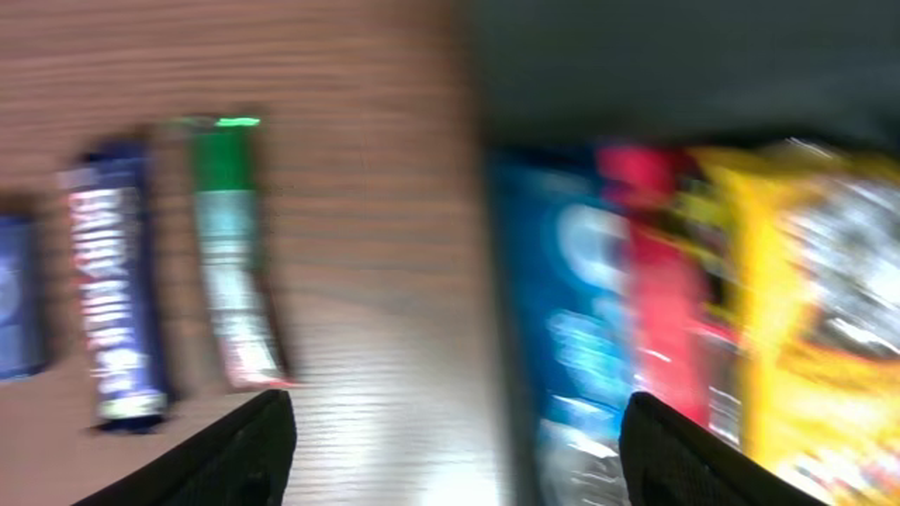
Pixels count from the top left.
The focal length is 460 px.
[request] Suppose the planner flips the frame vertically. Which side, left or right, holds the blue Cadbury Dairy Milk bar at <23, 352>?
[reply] left
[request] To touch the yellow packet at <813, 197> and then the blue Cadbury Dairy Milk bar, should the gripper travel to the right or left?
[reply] left
